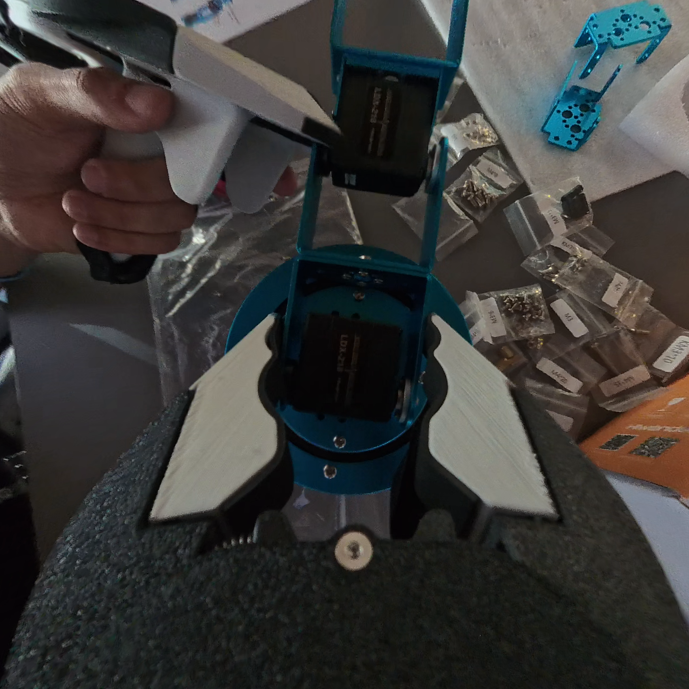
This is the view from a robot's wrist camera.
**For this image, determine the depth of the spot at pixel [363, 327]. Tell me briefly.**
Roughly 131 millimetres.

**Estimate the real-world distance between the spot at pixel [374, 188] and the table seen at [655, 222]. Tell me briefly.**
~241 millimetres

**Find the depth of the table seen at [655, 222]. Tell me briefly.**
Approximately 234 millimetres.

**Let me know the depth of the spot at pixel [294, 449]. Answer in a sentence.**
The depth is 152 millimetres.

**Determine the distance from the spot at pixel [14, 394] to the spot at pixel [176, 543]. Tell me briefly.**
Best guess: 509 millimetres.

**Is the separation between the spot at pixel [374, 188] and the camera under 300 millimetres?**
Yes

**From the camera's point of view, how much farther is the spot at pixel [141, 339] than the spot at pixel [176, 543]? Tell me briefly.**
Estimated 199 millimetres.

